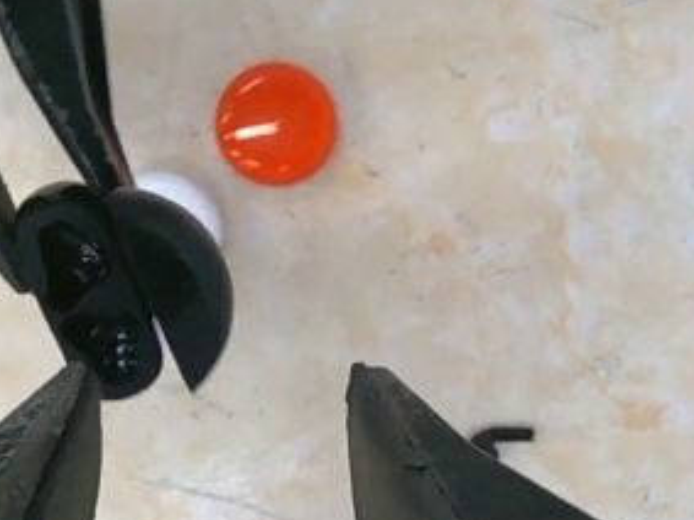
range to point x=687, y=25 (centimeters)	41.4
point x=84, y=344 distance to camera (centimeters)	19.6
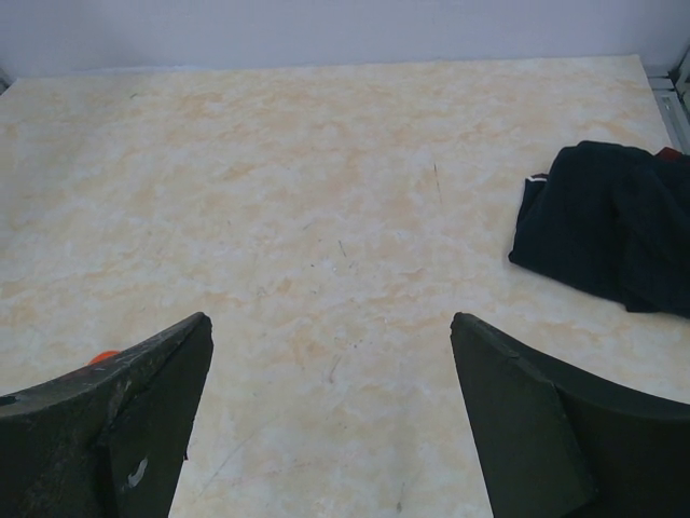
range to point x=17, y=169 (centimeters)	65.8
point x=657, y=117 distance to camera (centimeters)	52.7
